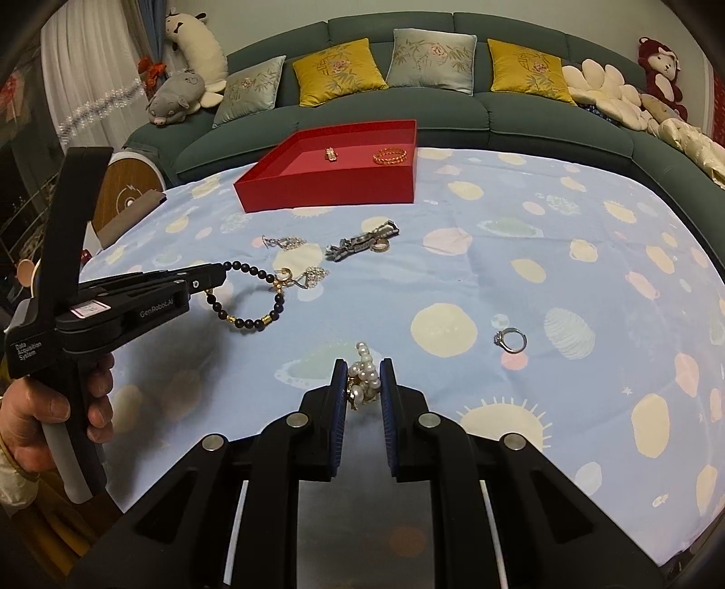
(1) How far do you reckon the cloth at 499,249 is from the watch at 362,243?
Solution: Looks like 13.4 centimetres.
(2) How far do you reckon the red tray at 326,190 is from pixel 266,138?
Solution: Looks like 86.7 centimetres.
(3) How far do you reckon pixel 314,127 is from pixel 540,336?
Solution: Looks like 104.2 centimetres.
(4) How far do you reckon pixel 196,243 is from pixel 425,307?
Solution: Looks like 32.7 centimetres.
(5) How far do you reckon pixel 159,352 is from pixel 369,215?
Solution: Looks like 27.3 centimetres.
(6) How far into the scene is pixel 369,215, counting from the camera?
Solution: Somewhere near 31.3 centimetres.
